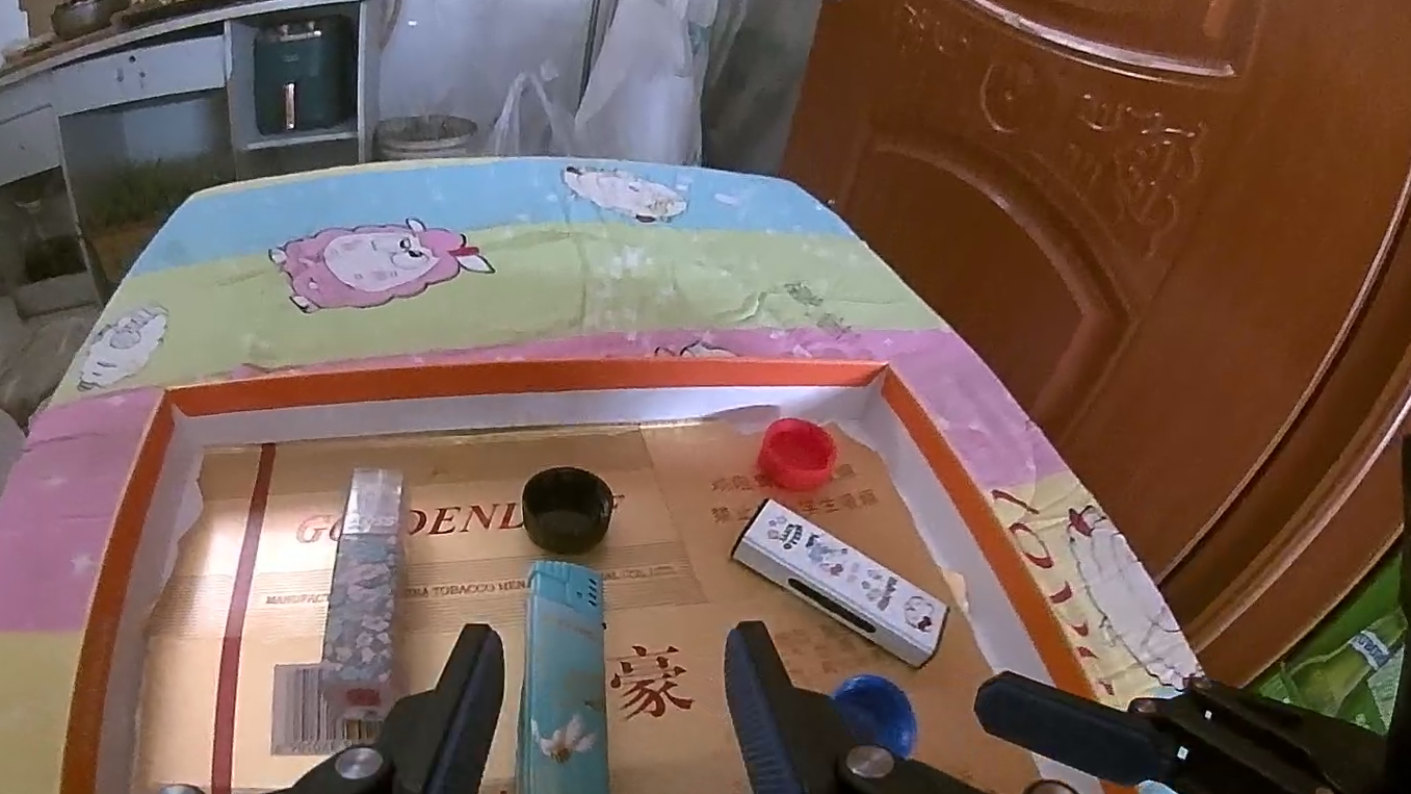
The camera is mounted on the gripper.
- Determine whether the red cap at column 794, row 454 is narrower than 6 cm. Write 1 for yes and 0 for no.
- 1
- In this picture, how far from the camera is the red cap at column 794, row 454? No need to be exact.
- 25 cm.
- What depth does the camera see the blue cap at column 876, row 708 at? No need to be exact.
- 17 cm.
